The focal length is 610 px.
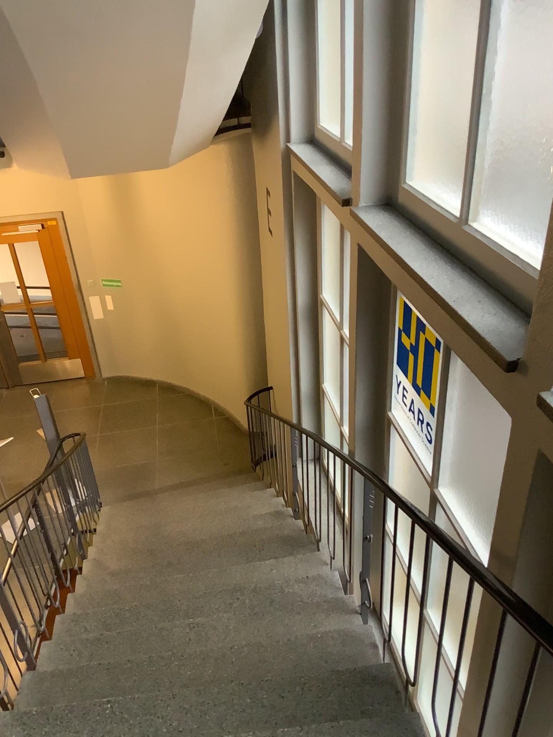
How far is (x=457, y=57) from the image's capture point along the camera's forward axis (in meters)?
2.37

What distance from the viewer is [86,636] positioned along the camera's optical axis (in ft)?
10.2

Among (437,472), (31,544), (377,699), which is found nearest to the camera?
(377,699)

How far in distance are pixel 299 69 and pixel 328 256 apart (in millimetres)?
1300

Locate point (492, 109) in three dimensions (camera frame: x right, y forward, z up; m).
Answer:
(0.68, 1.91, 0.79)

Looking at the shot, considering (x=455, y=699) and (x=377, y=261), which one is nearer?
(x=455, y=699)

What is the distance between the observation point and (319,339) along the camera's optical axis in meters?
4.96

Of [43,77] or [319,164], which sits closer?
[43,77]

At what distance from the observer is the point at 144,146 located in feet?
14.0

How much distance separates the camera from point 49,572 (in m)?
3.38

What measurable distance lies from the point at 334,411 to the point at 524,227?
10.6ft

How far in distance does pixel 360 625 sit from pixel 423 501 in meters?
0.67

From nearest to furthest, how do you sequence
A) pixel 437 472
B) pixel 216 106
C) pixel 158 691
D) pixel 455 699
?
pixel 455 699, pixel 158 691, pixel 437 472, pixel 216 106

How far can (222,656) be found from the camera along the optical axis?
2779mm

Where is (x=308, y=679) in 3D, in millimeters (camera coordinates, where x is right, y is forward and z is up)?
(136, 2527, -1320)

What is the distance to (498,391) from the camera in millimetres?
1697

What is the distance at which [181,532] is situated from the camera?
15.2 ft

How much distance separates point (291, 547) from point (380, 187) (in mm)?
2508

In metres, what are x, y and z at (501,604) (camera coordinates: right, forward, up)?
(0.57, 1.54, -0.62)

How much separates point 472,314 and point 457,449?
96 cm

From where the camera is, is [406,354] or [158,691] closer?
[158,691]

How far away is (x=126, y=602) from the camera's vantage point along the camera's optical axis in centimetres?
350

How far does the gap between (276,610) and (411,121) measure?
2.52 metres
